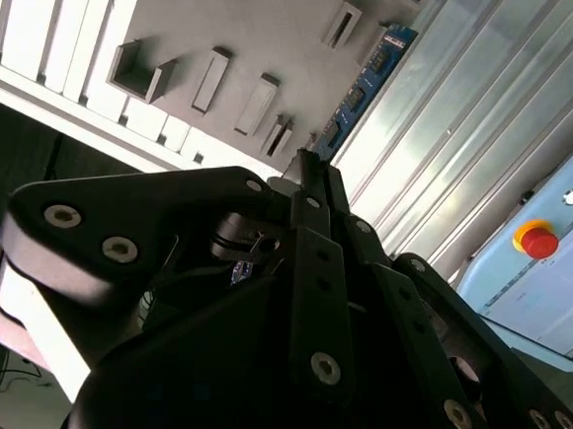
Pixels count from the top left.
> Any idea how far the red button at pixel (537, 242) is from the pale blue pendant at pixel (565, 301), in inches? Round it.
5in.
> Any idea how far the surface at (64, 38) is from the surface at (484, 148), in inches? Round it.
16in.
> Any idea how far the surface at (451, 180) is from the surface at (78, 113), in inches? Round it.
15in.
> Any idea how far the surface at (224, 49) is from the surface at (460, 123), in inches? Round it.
9in.
